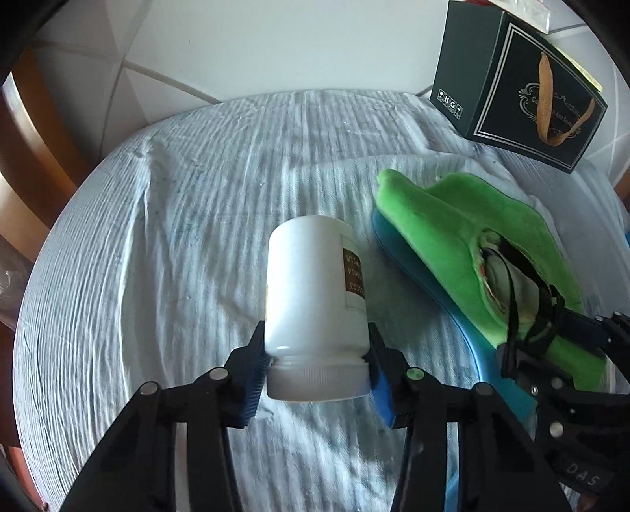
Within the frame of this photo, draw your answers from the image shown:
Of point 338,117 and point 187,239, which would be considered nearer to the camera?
point 187,239

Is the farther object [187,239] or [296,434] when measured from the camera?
[187,239]

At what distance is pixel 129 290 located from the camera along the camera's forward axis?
130mm

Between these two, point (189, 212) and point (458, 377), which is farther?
point (189, 212)

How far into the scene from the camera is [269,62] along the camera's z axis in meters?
0.230

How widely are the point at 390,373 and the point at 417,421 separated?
0.020 m

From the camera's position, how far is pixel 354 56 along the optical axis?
22.7 centimetres

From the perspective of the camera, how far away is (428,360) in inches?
4.39

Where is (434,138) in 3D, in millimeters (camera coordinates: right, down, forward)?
(122, -127, 203)

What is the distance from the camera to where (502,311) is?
77 mm

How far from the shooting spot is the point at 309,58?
0.229 m

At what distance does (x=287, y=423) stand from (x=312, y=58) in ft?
1.196

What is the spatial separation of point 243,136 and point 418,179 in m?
0.167

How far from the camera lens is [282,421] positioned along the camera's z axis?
9.8 centimetres

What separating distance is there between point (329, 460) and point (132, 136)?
1.395ft

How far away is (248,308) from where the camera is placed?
12.7 cm

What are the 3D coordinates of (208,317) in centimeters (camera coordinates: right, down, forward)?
(-5.9, 3.0, 12.5)

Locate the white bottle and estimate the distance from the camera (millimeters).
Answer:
(315, 292), 84 millimeters
